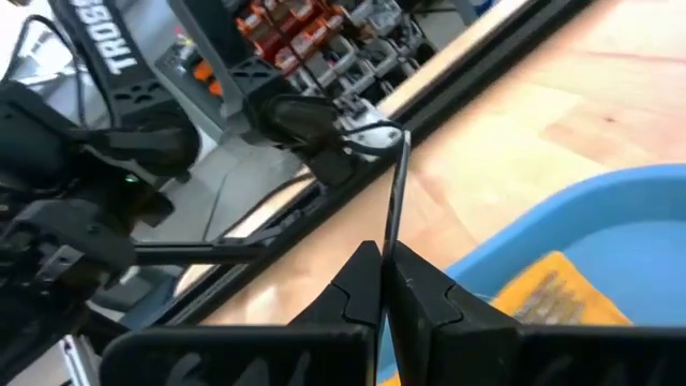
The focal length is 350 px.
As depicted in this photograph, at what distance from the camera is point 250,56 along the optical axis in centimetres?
33.6

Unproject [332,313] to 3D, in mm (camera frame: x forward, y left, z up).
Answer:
(62, 2, -21)

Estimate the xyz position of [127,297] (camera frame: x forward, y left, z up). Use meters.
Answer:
(1.818, 1.155, -0.541)

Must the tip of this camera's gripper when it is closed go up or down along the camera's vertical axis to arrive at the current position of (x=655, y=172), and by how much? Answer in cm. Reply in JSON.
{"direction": "up", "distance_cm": 3.0}

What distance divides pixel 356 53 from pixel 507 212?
5.824 feet

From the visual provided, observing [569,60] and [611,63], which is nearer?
[611,63]

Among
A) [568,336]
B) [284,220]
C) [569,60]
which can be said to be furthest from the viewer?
[284,220]

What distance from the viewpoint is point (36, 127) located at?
0.26 meters

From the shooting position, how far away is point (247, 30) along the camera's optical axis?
173.8cm

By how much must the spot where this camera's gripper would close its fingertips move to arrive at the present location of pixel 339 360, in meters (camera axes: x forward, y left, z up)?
(-0.074, 0.011, 0.002)

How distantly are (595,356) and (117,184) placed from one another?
0.33 m

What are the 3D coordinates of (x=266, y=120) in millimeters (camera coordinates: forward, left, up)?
(332, 75, 72)

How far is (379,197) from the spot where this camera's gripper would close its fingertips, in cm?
24.7

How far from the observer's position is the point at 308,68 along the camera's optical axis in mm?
1850

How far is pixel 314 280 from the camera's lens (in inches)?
12.99

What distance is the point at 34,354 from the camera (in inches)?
7.85

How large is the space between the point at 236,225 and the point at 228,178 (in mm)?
3625

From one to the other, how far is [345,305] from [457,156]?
10.92 inches

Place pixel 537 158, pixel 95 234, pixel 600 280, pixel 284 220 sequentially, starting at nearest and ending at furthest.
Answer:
pixel 600 280, pixel 95 234, pixel 537 158, pixel 284 220

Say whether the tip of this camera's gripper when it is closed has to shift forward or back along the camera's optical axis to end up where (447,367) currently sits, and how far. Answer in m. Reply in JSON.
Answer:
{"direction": "back", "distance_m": 0.054}

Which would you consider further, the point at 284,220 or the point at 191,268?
the point at 191,268

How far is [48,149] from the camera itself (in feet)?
0.84

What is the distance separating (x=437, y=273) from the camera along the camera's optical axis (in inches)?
3.15

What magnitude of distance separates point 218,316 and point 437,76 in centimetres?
38.5

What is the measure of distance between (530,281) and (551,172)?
0.09m

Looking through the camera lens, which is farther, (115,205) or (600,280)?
(115,205)

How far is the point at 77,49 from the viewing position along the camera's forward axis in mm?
276
